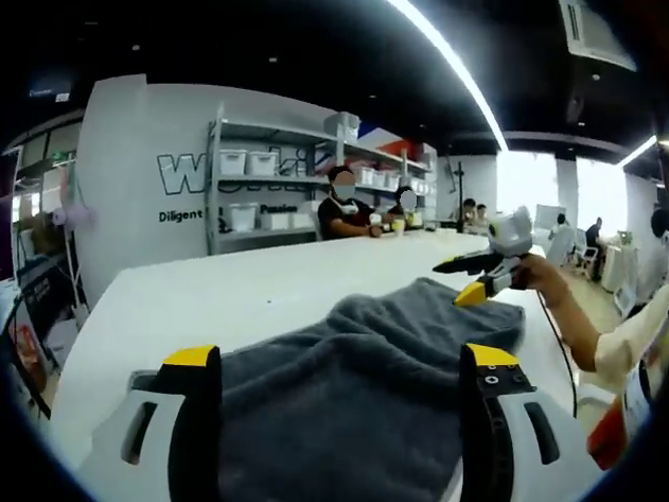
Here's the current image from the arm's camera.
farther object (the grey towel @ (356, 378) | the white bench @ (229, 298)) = the white bench
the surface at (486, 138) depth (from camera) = 4.15 m
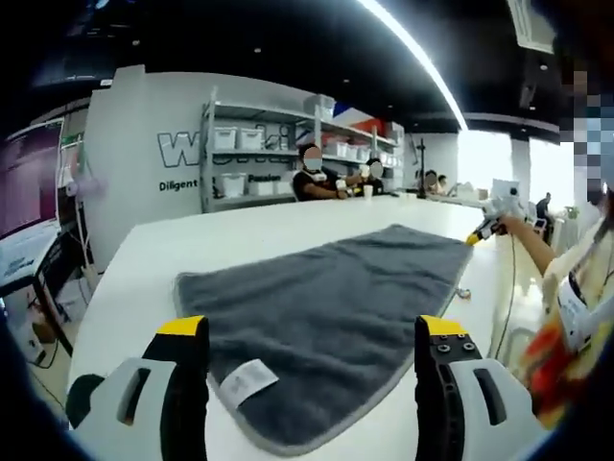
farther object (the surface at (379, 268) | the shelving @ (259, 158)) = the shelving @ (259, 158)
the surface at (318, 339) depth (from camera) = 0.20 m
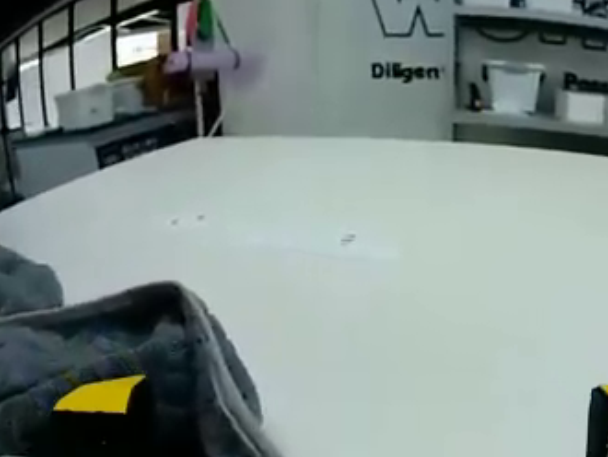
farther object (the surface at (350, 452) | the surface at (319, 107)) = the surface at (319, 107)
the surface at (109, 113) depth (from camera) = 2.16 m
